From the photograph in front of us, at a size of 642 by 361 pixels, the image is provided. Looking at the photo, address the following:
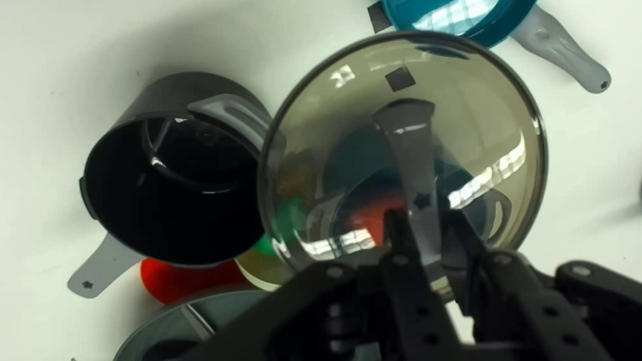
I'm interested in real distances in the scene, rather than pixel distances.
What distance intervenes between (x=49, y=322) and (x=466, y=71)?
431mm

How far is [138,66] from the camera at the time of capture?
32.5 cm

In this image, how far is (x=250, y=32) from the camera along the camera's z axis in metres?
0.32

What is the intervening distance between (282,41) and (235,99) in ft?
0.30

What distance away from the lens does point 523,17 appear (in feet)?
1.03

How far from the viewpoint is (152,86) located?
1.020 feet

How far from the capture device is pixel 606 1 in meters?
0.34

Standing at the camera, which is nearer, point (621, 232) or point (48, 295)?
point (48, 295)

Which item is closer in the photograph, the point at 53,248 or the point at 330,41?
the point at 330,41

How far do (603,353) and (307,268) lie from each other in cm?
6.8

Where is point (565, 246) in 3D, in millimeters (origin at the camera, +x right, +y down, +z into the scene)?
(248, 67, 462)

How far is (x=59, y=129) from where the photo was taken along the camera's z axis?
34.0cm

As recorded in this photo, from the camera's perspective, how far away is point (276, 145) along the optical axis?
17.7cm

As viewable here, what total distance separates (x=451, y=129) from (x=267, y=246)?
0.726ft

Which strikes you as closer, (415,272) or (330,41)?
(415,272)

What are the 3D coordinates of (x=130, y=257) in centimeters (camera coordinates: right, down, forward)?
(-13.0, 5.2, 32.1)

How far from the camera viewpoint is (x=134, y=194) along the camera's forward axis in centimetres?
32.3
